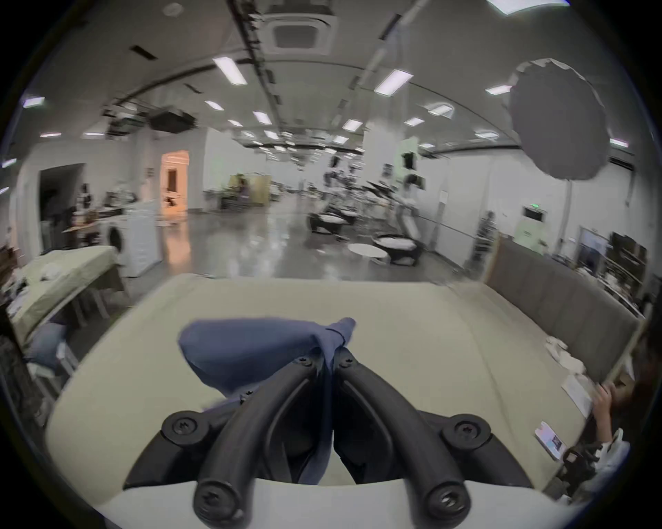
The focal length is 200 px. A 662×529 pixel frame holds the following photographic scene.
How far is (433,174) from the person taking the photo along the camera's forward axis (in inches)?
127.55

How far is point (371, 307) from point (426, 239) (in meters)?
3.353

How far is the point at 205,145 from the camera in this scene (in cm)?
495.4

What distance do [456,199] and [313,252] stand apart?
2498mm

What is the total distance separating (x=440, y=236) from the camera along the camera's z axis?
3.179 metres

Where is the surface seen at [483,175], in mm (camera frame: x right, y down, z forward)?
(2147, -1265, 2015)

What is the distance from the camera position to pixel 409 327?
684mm

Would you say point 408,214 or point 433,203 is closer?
point 408,214

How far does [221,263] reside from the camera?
2.271m

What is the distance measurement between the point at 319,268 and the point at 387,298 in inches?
60.45

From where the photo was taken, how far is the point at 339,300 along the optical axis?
0.840 meters

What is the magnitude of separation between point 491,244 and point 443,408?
443.3 centimetres

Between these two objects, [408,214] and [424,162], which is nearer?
[408,214]

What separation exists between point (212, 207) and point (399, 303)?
7172mm

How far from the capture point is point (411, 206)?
2.364 m

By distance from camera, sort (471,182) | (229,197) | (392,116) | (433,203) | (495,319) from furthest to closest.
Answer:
(229,197)
(392,116)
(433,203)
(471,182)
(495,319)

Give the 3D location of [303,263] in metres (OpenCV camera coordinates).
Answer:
(-0.359, -0.026, 2.498)

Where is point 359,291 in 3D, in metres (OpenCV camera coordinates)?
(0.135, 0.128, 0.927)

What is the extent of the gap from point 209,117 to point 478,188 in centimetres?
958.5

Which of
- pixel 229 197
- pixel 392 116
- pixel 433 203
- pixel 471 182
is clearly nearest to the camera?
pixel 471 182

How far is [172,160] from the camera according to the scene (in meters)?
4.991

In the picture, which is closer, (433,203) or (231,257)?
(231,257)

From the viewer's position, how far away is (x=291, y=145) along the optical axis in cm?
702.1
